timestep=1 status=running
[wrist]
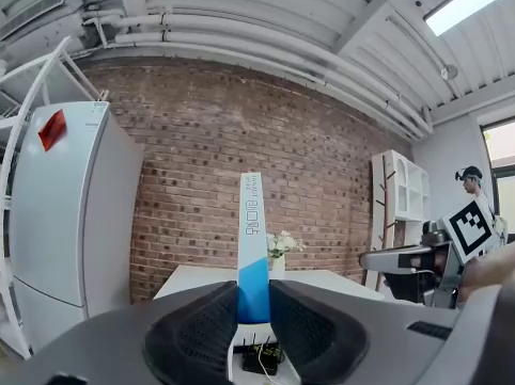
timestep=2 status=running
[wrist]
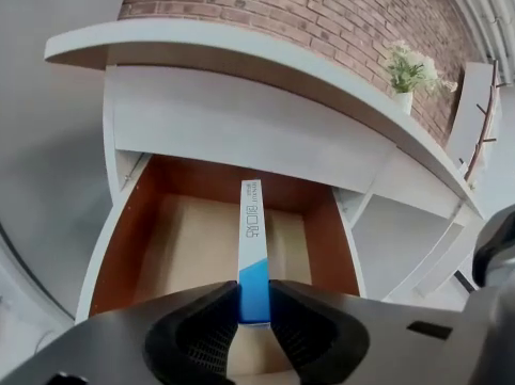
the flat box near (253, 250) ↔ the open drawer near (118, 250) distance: 0.148 metres
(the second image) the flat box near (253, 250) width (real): 0.022 metres
